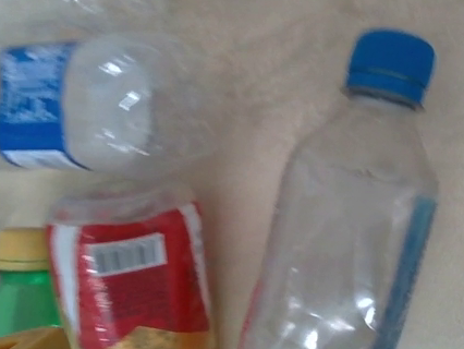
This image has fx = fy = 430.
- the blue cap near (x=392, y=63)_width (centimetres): 2.9
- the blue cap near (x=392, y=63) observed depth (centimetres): 14.9
